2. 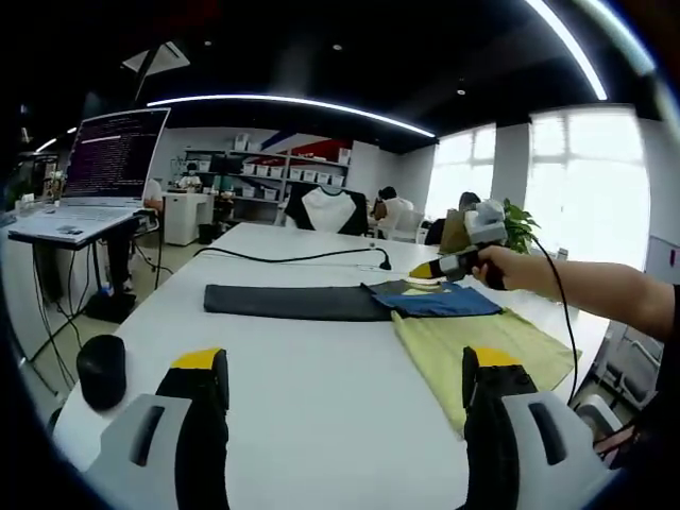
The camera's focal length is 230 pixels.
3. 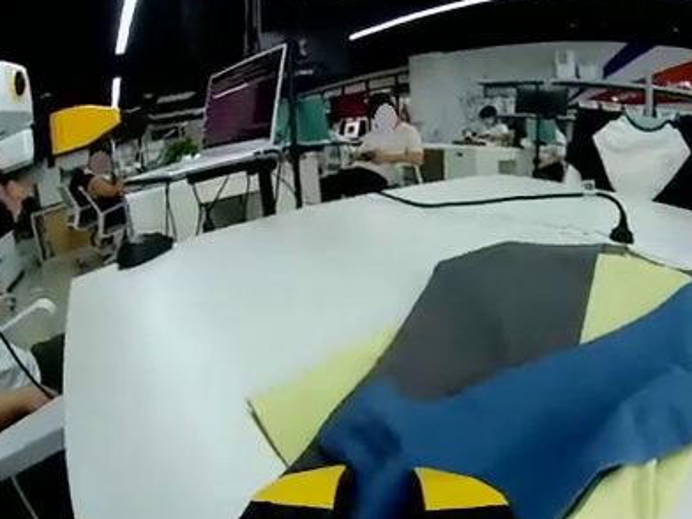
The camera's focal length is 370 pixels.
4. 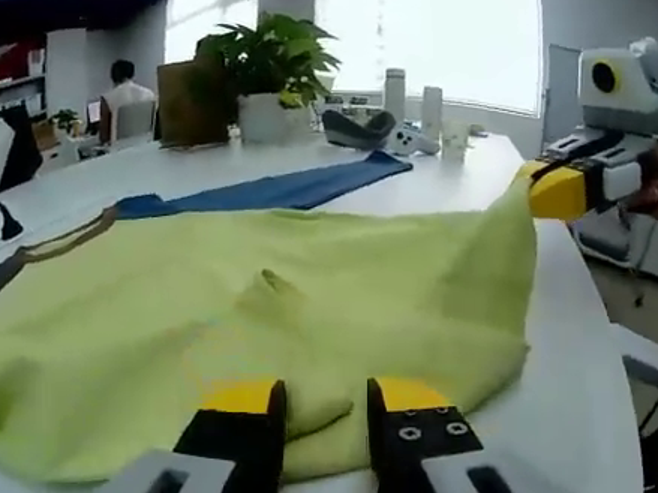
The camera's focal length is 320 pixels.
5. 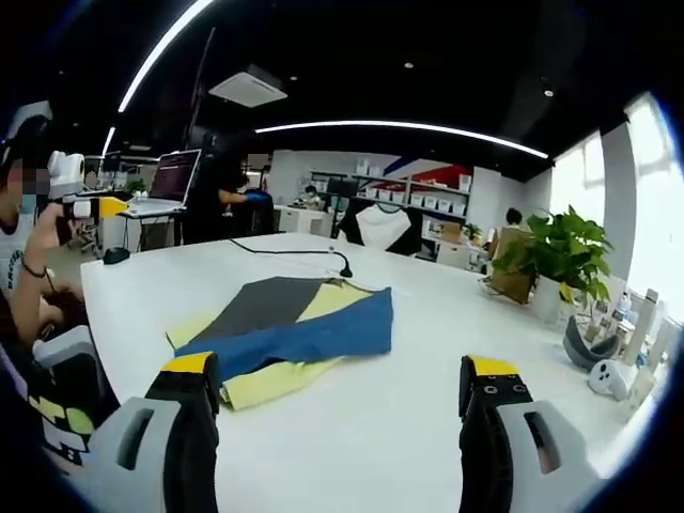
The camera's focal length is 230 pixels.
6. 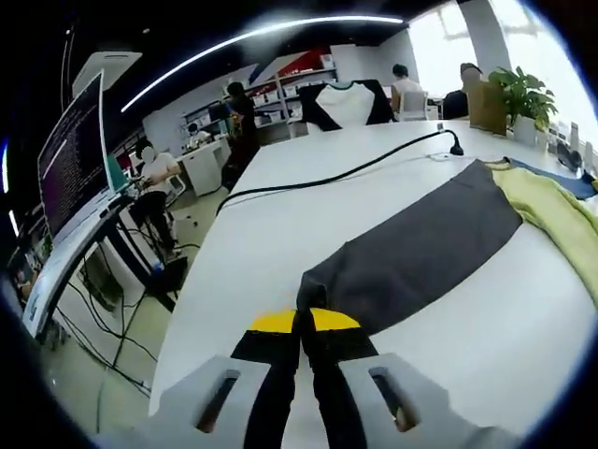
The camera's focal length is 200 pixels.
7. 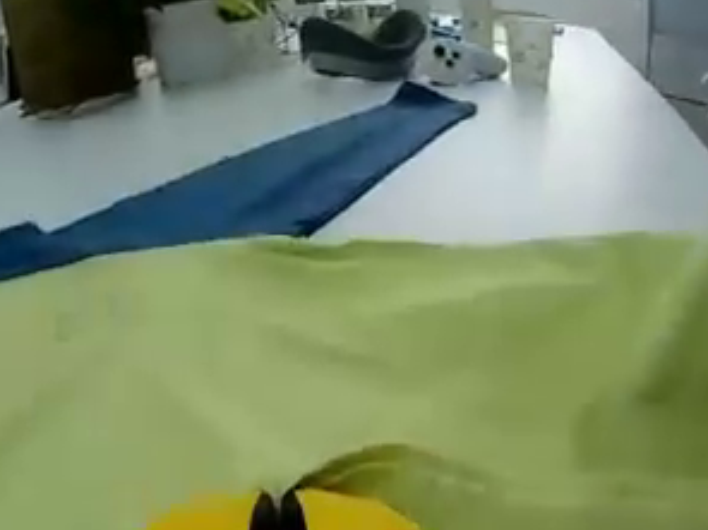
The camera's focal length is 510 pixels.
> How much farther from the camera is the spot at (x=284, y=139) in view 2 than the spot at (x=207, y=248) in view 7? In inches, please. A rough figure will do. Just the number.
181
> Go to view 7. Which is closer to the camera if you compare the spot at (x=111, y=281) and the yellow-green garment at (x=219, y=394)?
yellow-green garment at (x=219, y=394)
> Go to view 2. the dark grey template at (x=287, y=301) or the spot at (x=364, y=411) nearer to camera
spot at (x=364, y=411)
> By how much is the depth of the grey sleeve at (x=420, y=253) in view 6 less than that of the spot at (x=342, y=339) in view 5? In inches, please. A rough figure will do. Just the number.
6
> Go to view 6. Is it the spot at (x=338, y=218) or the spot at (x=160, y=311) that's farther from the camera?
spot at (x=160, y=311)
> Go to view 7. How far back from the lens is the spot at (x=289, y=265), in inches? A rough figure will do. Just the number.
9
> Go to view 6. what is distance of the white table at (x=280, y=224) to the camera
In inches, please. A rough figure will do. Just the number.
10
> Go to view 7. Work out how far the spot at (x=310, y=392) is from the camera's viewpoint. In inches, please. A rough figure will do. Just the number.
6
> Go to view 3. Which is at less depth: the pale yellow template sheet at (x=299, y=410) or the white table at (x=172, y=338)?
pale yellow template sheet
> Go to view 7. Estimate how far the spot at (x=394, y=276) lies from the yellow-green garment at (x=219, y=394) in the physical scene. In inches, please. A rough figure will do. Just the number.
4
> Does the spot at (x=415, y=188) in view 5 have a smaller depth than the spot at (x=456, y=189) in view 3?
No.
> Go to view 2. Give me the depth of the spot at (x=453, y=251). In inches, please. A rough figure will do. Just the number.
43
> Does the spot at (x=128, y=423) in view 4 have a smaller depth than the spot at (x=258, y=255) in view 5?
Yes.
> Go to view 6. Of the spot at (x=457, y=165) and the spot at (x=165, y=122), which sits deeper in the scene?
spot at (x=165, y=122)
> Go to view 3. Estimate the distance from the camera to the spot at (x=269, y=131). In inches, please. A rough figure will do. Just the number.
30
